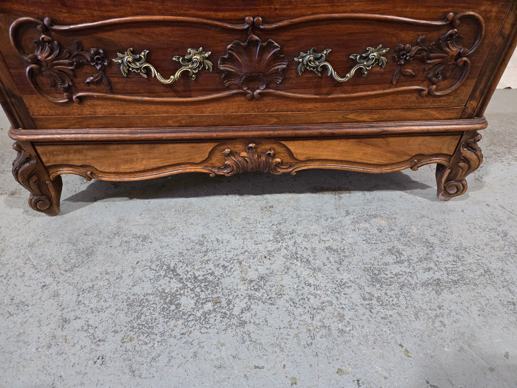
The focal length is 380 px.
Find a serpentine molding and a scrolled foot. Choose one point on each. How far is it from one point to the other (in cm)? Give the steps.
Serpentine molding: at (245, 163), depth ~ 82.9 cm
Scrolled foot: at (36, 180), depth ~ 82.7 cm
Gap in the image plane ~ 46.2 cm
Depth gap = 82.9 - 82.7 = 0.2 cm
Distance = sqrt(gap in the image plane**2 + depth gap**2) = sqrt(46.2**2 + 0.2**2) = 46.2 cm
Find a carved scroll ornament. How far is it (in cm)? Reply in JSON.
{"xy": [437, 58], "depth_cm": 70.3}
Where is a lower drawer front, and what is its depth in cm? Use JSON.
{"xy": [245, 155], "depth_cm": 81.4}
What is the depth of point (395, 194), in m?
0.954
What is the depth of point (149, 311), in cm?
70.6
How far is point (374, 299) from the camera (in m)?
0.718
